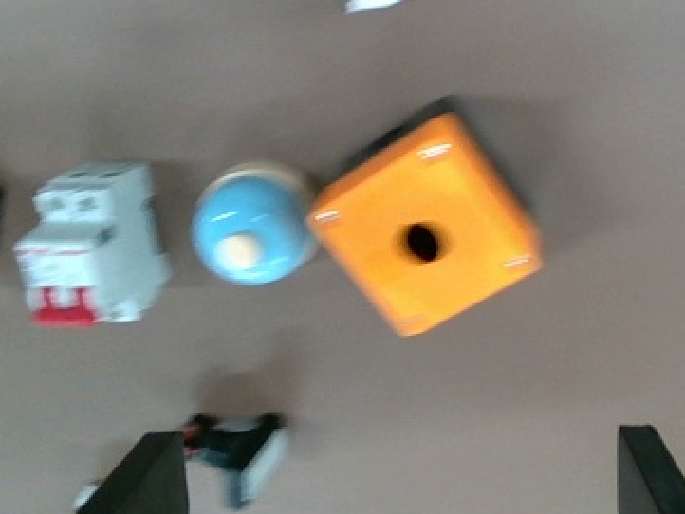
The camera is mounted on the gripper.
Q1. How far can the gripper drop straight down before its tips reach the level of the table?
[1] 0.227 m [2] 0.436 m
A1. 1

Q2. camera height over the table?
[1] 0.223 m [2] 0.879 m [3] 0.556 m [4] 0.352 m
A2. 4

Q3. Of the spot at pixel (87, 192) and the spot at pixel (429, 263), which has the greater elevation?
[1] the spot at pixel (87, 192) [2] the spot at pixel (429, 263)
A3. 2

